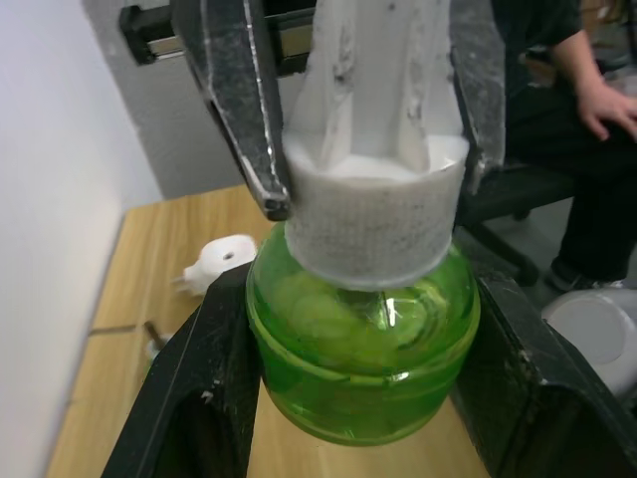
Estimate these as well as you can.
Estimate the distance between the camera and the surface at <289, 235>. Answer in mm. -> It's roughly 61 mm from the lens.
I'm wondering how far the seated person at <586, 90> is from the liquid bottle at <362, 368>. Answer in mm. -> That's roughly 1004 mm.
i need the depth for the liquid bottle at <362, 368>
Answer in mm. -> It's roughly 60 mm from the lens.
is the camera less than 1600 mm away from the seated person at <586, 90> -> Yep
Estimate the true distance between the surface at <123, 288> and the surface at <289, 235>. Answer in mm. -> Roughly 407 mm in a straight line.
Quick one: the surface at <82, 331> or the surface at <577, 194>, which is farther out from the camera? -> That's the surface at <577, 194>.
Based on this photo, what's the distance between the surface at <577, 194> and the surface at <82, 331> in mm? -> My estimate is 959 mm.
